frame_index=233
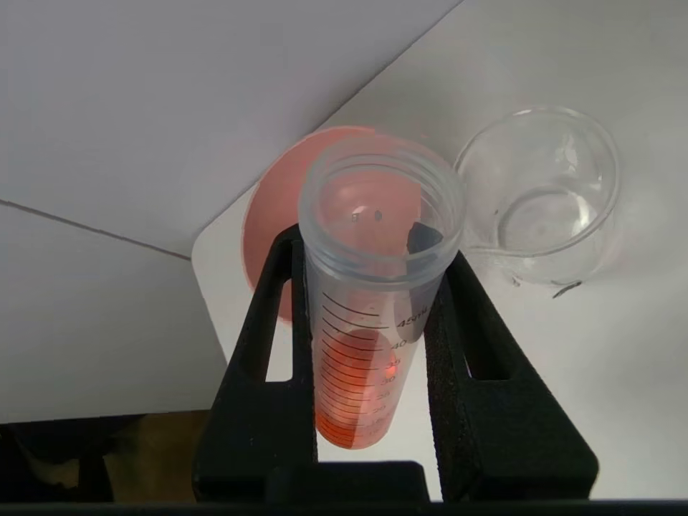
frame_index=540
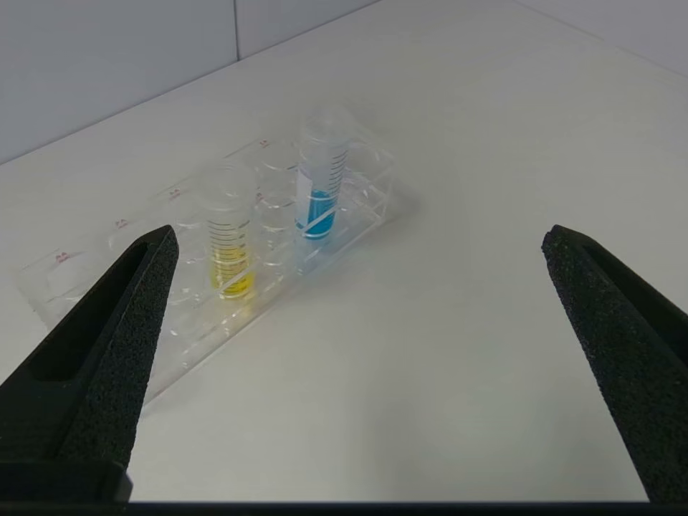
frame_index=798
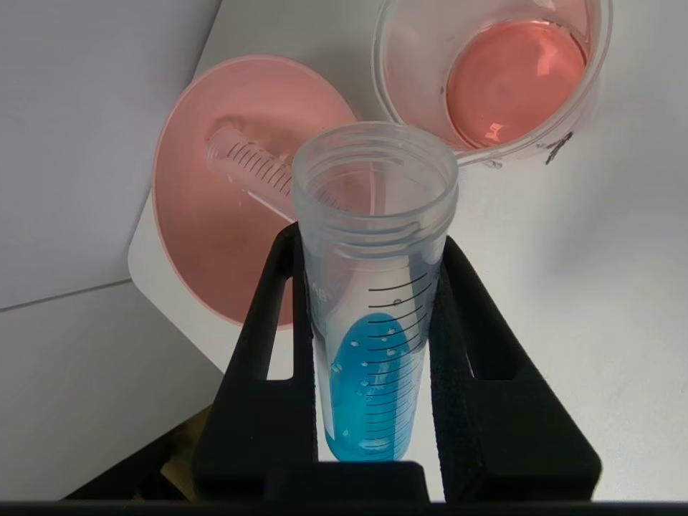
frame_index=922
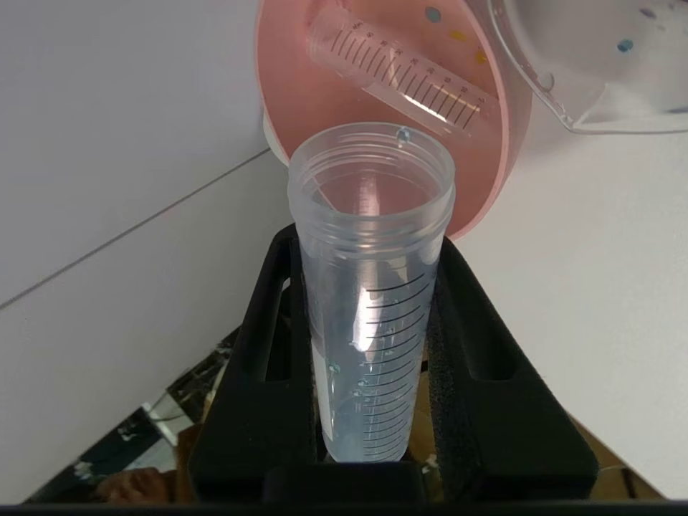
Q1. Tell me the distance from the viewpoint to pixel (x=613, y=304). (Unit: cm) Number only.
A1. 28.3

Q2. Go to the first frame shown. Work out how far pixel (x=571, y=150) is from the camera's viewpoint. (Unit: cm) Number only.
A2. 27.5

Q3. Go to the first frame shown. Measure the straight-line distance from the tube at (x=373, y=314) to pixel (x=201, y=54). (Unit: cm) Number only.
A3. 30.0

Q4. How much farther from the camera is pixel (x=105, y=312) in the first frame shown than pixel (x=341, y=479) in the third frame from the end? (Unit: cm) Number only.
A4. 26.5

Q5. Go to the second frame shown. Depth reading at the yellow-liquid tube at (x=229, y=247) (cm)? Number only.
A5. 27.6

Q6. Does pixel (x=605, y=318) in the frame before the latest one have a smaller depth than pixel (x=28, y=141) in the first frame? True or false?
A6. True

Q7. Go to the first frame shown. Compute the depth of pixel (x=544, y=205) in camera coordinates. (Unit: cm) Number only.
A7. 33.4

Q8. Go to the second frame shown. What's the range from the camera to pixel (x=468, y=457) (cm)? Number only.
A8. 28.7

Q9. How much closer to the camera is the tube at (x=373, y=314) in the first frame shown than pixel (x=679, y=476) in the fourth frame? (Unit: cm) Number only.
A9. 21.8

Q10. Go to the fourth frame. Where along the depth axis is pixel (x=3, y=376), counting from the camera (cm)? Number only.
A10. 36.8

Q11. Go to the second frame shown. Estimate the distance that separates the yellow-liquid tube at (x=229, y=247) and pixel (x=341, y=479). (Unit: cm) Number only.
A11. 15.1

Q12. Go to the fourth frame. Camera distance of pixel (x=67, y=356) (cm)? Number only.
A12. 42.2

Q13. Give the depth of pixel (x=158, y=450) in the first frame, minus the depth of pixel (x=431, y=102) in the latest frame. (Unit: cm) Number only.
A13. 124.2

